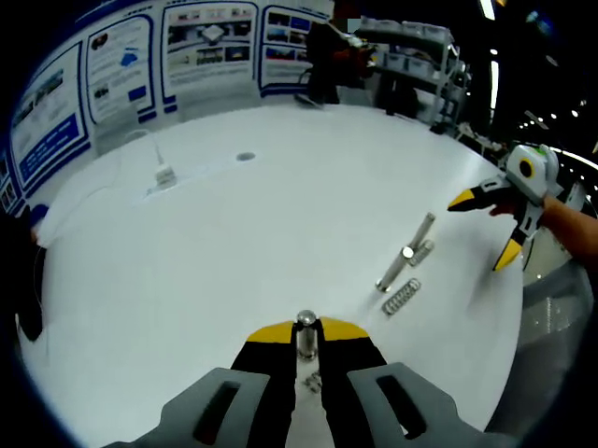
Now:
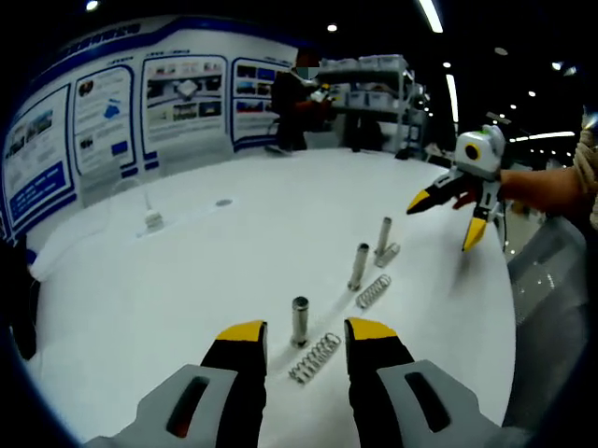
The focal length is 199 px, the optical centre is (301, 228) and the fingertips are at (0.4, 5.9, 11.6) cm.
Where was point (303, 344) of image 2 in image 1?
[310, 357]
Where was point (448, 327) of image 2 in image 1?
[460, 346]
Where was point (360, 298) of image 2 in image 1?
[387, 302]
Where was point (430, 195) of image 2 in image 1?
[474, 197]
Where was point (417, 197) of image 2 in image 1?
[461, 195]
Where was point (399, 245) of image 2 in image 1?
[433, 242]
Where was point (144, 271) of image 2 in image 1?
[151, 239]
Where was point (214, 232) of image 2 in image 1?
[232, 194]
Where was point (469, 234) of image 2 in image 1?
[503, 256]
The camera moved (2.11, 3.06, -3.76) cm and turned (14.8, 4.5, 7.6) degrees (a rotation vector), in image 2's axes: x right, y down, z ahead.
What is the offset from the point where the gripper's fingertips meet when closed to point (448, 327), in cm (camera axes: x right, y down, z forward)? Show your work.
Match in image 1: (460, 346)
Lens distortion: too large to triangulate
Depth by eye ~ 14.9 cm
Right of the camera ~ 15.9 cm
Down from the camera ~ 10.6 cm
From the fingertips = (right, down, depth) - fingertips = (15.9, 10.6, 14.9) - (0.4, 5.9, 11.6) = (15.5, 4.7, 3.3) cm
Would closing now pinch that exact spot? no
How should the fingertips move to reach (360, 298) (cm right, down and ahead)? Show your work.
Match in image 1: (387, 302)
Lens distortion: large, but it has little effect on this depth
Corrected for the turn = (387, 302) rotated by (-14.8, -4.5, -7.6) degrees = (392, 351)
Shift in y = 351 - 298 = 53 px
Pixels from centre = 351 - 228 = 123 px
Depth = (focal length * move down - pixels from centre * move ahead) / shift = (199 * 3.06 - 123 * (-3.76)) / 53 = (608.94 - (-462.48)) / 53 = 1071.42 / 53 = 20.2 cm
Right of the camera ~ 6.5 cm
Down from the camera ~ 7.7 cm
From the fingertips = (right, down, depth) - fingertips = (6.5, 7.7, 20.2) - (0.4, 5.9, 11.6) = (6.1, 1.8, 8.6) cm
Would closing now pinch that exact spot? no
